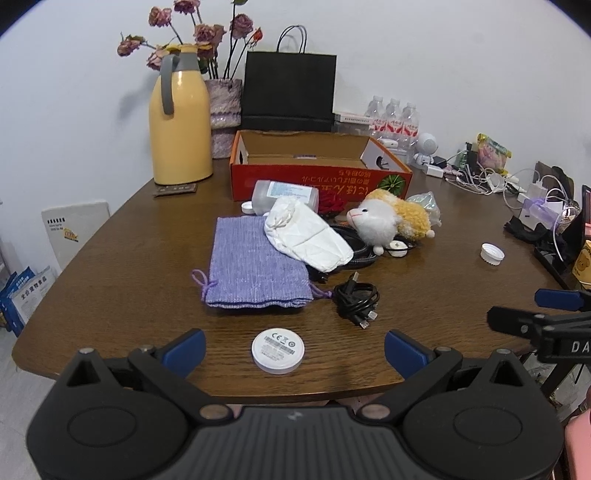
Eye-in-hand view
which farther the crumpled white cloth bag at x=306, y=236 or the soft lilac woven drawstring pouch at x=251, y=273 = crumpled white cloth bag
depth at the brown wooden table at x=110, y=266 (m) = 0.288
depth reading for the flat white round puck at x=279, y=350 (m) = 0.204
measured depth of the spot at x=250, y=274 (m) = 0.242
the spot at x=67, y=183 z distance from camera (m) = 0.791
the spot at x=259, y=85 or the white-and-yellow plush toy at x=391, y=219 in front = white-and-yellow plush toy at x=391, y=219
the spot at x=455, y=96 camera distance (m) = 0.733
the flat white round puck at x=279, y=350 to the spot at x=83, y=143 dist (m) = 1.079
